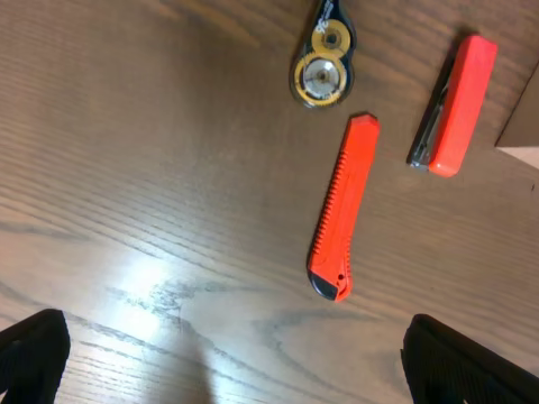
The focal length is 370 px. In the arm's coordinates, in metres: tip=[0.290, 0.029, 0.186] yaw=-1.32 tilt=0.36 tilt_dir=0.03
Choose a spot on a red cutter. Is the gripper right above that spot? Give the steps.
Red cutter: pixel (329, 259)
Spot straight below the gripper: (211, 217)
Error right in the image ~ 0.092 m
Error up in the image ~ -0.032 m
Image right, in the arm's axes = (cos(yaw), sin(yaw)) = (cos(-1.32), sin(-1.32)) = (0.248, -0.969)
Image up, in the arm's axes = (-sin(yaw), cos(yaw)) = (0.969, 0.248)
Move = error right * image right + error up * image up = 0.092 * (0.248, -0.969) + (-0.032) * (0.969, 0.248) = (-0.008, -0.097) m
Goal = tip + move = (0.290, 0.029) + (-0.008, -0.097) = (0.282, -0.068) m
Length of the move = sqrt((-0.008)**2 + (-0.097)**2) = 0.097 m
Lined up (within 0.02 m)? 0.097 >= 0.02, so no
